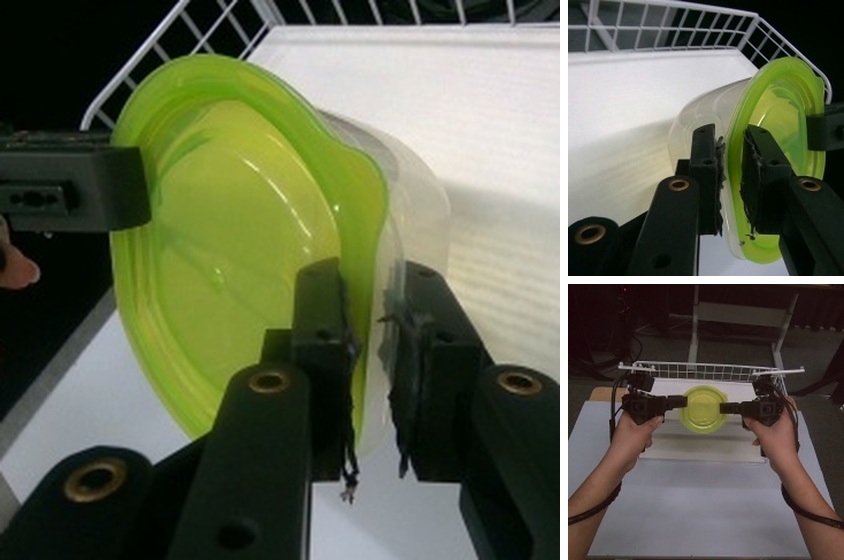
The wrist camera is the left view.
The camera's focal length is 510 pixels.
The distance between the camera and pixel (47, 176) comes out to 0.144 meters.
Depth comparison of pixel (281, 386) and pixel (558, 84): the farther is pixel (558, 84).
Pixel (537, 80) sits 0.205 meters from the camera.
Along the camera's viewing axis, the lid at (229, 234) is 0.151 meters out.
Of pixel (99, 164) and pixel (323, 145), the one in front from the camera's view is pixel (323, 145).
The estimated depth of pixel (211, 63) from the camera is 0.124 meters.
In the real scene, the lid at (229, 234) and pixel (323, 145) are separated by 0.055 meters, point to point.
